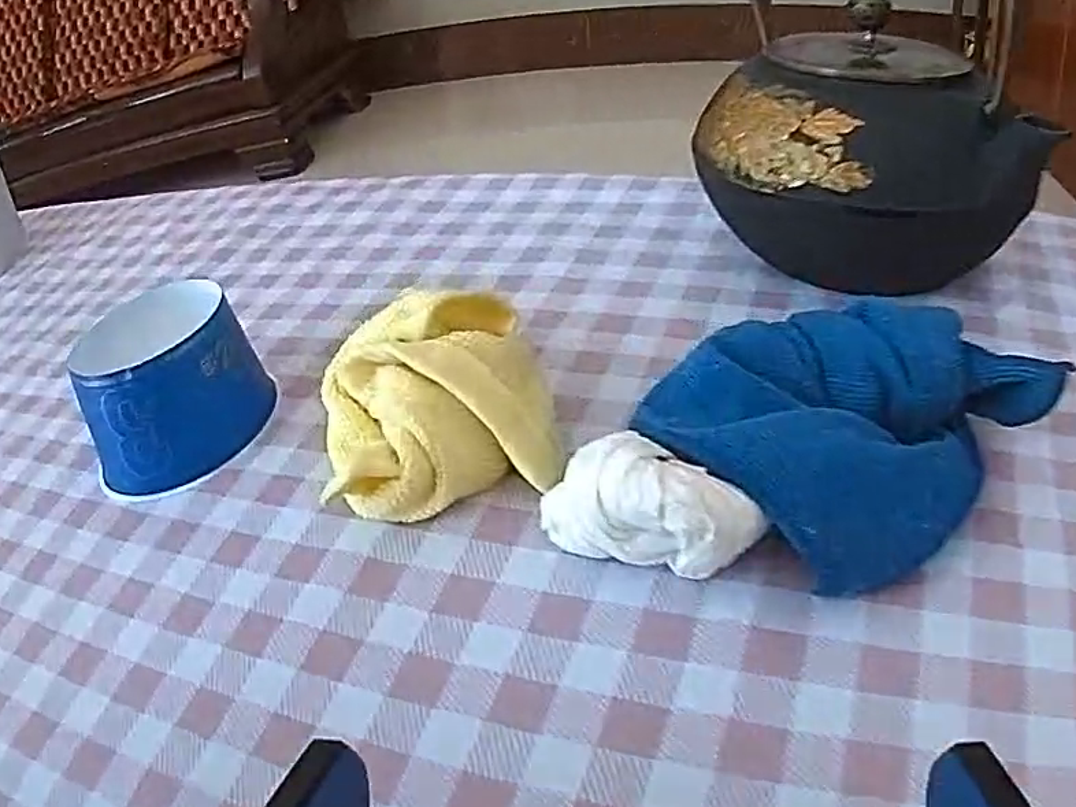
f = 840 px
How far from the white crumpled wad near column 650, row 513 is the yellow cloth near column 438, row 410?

3.0 in

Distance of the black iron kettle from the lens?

11.0 in

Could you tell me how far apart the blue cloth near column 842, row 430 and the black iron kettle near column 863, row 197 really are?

4.5 in

